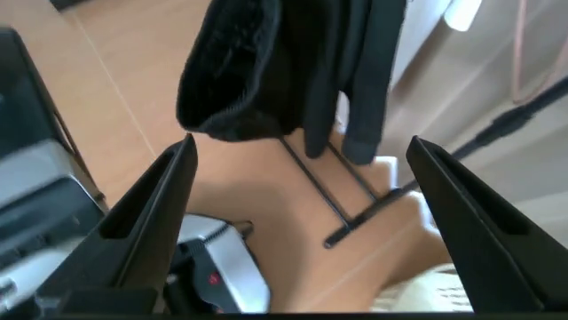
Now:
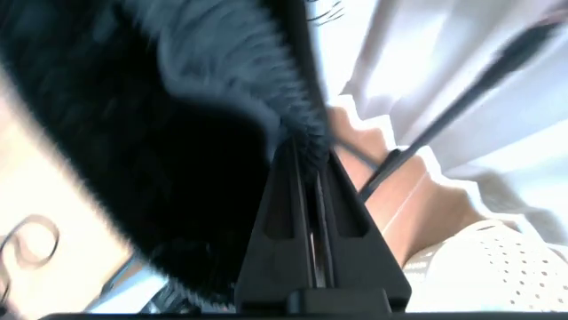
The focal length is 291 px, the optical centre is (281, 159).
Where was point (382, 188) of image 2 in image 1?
[376, 219]
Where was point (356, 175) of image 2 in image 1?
[355, 202]
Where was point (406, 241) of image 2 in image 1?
[386, 274]
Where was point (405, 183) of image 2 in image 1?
[397, 221]
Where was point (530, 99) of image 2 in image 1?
[521, 170]
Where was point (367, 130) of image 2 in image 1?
[375, 165]
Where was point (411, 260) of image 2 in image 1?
[386, 290]
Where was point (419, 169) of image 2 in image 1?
[413, 212]
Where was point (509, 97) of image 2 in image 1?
[504, 165]
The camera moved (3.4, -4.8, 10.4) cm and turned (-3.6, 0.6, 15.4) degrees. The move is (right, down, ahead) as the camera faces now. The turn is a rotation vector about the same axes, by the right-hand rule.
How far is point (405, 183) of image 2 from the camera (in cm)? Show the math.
In image 1: (397, 221)
Lens distortion: small
Without the rotation = (397, 221) rotated by (3.6, -0.6, -15.4) degrees = (402, 170)
Shift in y = 170 - 183 = -13 px
Pixels from centre = 170 - 159 = 11 px
Depth = (focal length * move down - pixels from centre * move ahead) / shift = (291 * (-4.8) - 11 * 10.4) / (-13) = (-1396.8 - 114.4) / (-13) = -1511.2 / (-13) = 116.2 cm
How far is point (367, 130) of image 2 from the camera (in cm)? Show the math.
In image 1: (375, 165)
Lens distortion: small
Without the rotation = (375, 165) rotated by (3.6, -0.6, -15.4) degrees = (368, 122)
Shift in y = 122 - 130 = -8 px, too small to triangulate
Depth: about 124.2 cm
